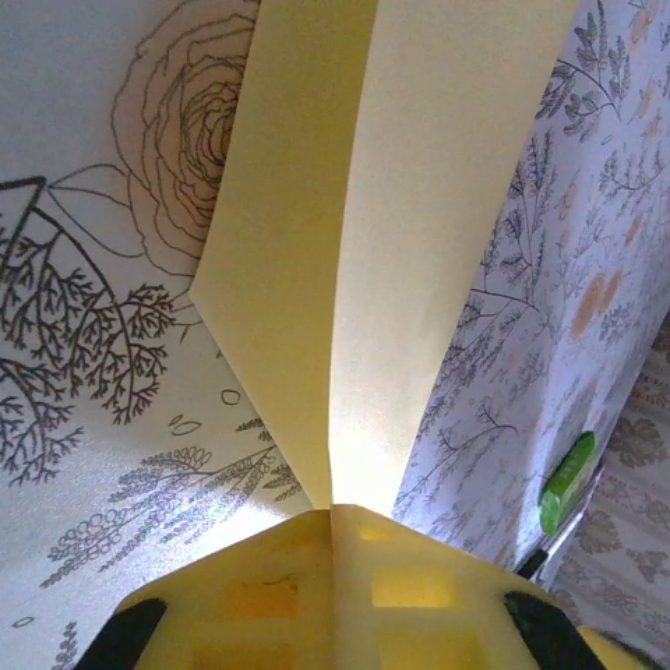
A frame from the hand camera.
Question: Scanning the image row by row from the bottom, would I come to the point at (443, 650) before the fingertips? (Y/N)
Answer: Y.

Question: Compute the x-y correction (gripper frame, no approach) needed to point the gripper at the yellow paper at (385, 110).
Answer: 0.8 cm to the right; 6.6 cm up.

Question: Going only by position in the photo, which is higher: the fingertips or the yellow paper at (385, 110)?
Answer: The yellow paper at (385, 110).

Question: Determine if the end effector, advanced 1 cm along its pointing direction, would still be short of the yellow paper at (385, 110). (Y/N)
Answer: Y.

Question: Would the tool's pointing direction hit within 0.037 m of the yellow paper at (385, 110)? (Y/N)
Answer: N.

